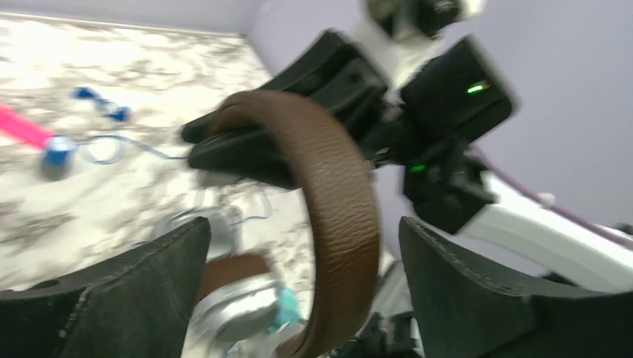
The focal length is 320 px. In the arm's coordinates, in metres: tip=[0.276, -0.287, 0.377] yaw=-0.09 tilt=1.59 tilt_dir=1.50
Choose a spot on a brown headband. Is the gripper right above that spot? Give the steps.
Brown headband: at (315, 143)
Going straight down, the gripper lands at: (303, 223)
Gap right in the image ≈ -0.020 m (measured parallel to the ground, though from here the point appears right of the landing spot)
Gap up in the image ≈ 0.011 m
Image right, in the arm's axes = (cos(yaw), sin(yaw)) = (cos(-0.09), sin(-0.09)) = (0.996, -0.090)
Image up, in the arm's axes = (-sin(yaw), cos(yaw)) = (0.090, 0.996)
Move = gap right · image right + gap up · image up = -0.020 · (0.996, -0.090) + 0.011 · (0.090, 0.996) = (-0.019, 0.013) m
New position = tip + move = (0.276, -0.287) + (-0.019, 0.013) = (0.257, -0.274) m
Length of the move = √((-0.019)² + 0.013²) = 0.023 m
Lined up (within 0.02 m)? 0.023 ≥ 0.02, so no
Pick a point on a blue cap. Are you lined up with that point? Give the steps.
Blue cap: at (60, 145)
Going straight down, the gripper lands at: (303, 223)
Gap right in the image ≈ -0.145 m
Gap up in the image ≈ 0.200 m
Image right, in the arm's axes = (cos(yaw), sin(yaw)) = (cos(-0.09), sin(-0.09)) = (0.996, -0.090)
Image up, in the arm's axes = (-sin(yaw), cos(yaw)) = (0.090, 0.996)
Move = gap right · image right + gap up · image up = -0.145 · (0.996, -0.090) + 0.200 · (0.090, 0.996) = (-0.126, 0.212) m
New position = tip + move = (0.276, -0.287) + (-0.126, 0.212) = (0.150, -0.075) m
Length of the move = √((-0.126)² + 0.212²) = 0.247 m
Lined up (within 0.02 m)? 0.247 ≥ 0.02, so no
